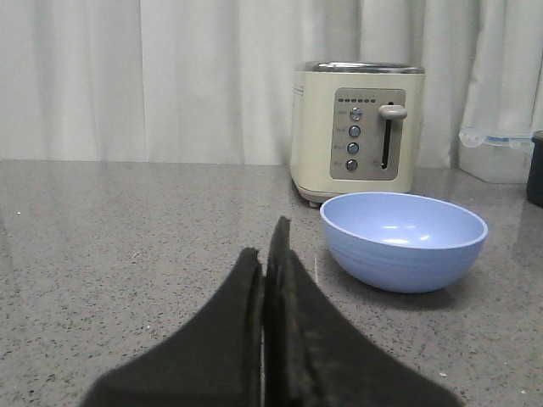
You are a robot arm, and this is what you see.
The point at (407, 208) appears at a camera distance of 41 centimeters.
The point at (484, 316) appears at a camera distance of 31 centimeters.
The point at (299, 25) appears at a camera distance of 71 centimeters.
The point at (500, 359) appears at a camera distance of 26 centimeters.
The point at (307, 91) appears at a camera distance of 51 centimeters.
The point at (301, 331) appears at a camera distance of 7 centimeters.
